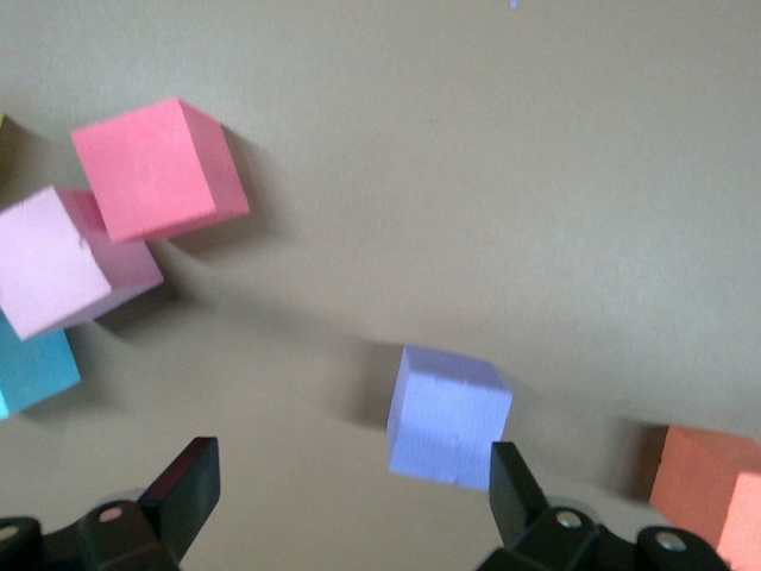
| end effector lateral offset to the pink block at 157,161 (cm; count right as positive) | -10.6 |
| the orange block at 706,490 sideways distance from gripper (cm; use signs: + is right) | 20.1 |
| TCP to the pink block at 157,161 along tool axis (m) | 0.081 |
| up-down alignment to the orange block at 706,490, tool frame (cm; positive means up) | -6.5 |
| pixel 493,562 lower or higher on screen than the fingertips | lower |
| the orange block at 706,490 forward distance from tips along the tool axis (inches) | 4.0 |
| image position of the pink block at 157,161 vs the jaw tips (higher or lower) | higher |
